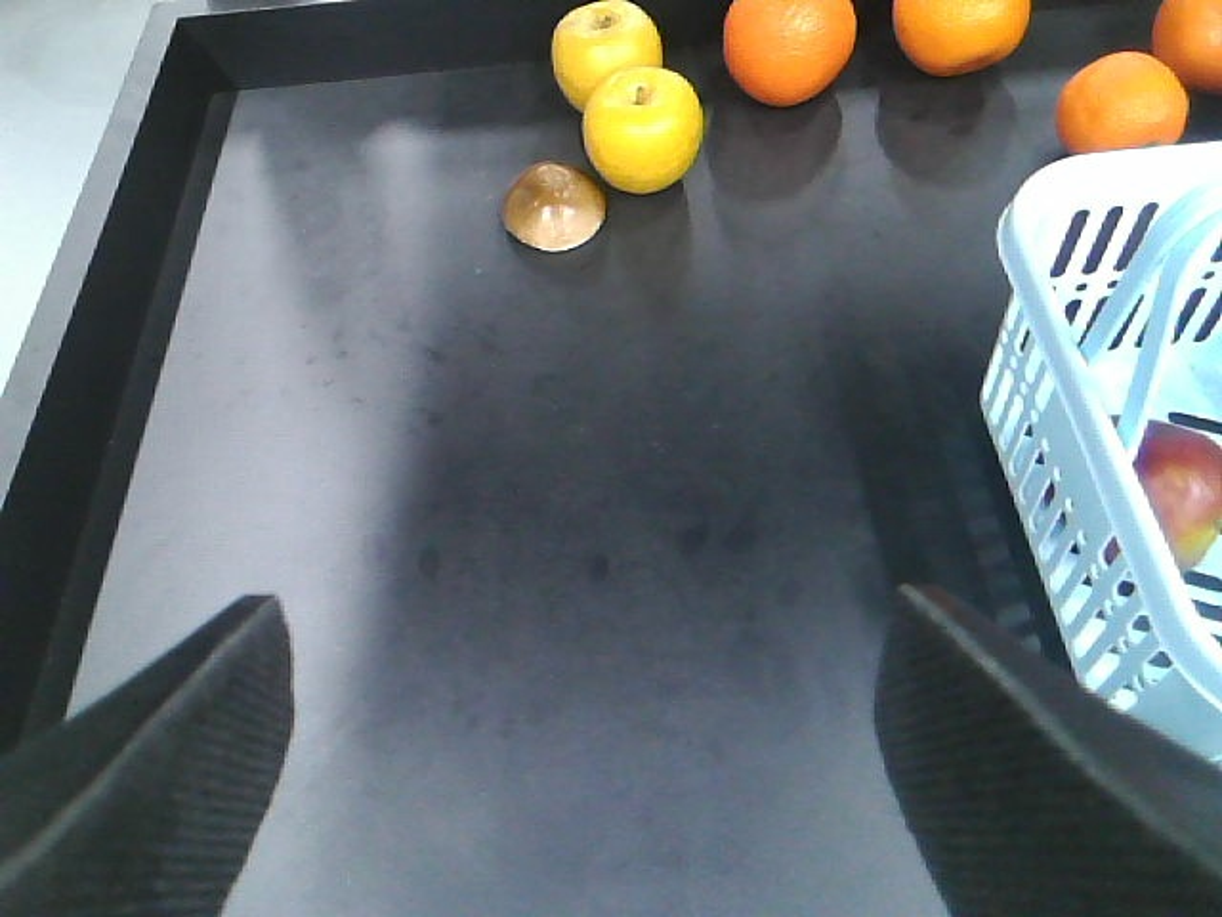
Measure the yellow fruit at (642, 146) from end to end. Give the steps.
Real size: about 8.0 cm
Edges: (642, 67), (642, 193)
Size in pixels = 193 - 67 = 126 px
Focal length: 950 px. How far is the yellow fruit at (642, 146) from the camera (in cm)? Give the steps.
Depth = focal length * real size / size in pixels = 950 * 8.0 / 126 = 60.3 cm
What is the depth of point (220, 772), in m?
0.10
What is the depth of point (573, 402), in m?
0.56
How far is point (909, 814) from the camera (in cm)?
11.9
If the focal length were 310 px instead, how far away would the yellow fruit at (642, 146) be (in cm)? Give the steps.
Depth = focal length * real size / size in pixels = 310 * 8.0 / 126 = 19.7 cm
